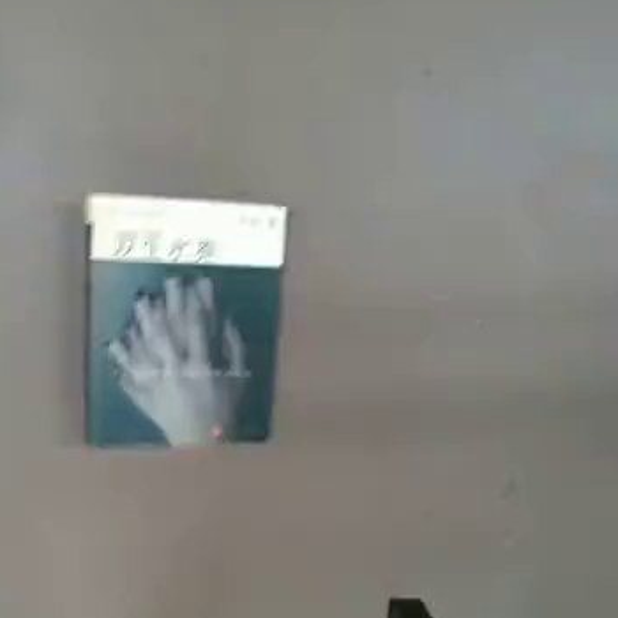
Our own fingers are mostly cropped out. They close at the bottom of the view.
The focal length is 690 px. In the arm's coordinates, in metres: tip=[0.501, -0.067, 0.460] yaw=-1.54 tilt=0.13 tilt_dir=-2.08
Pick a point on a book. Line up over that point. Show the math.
Book: at (184, 324)
Where the gripper would land: (165, 345)
Error right in the image ≈ 0.017 m
Error up in the image ≈ 0.018 m
Image right, in the arm's axes = (cos(yaw), sin(yaw)) = (cos(-1.54), sin(-1.54)) = (0.031, -1.000)
Image up, in the arm's axes = (-sin(yaw), cos(yaw)) = (1.000, 0.031)
Move = error right × image right + error up × image up = 0.017 × (0.031, -1.000) + 0.018 × (1.000, 0.031) = (0.019, -0.016) m
Goal = tip + move = (0.501, -0.067) + (0.019, -0.016) = (0.520, -0.083) m
Length of the move = √(0.019² + (-0.016)²) = 0.025 m
Lined up before moving (within 0.02 m)? 0.025 ≥ 0.02, so no
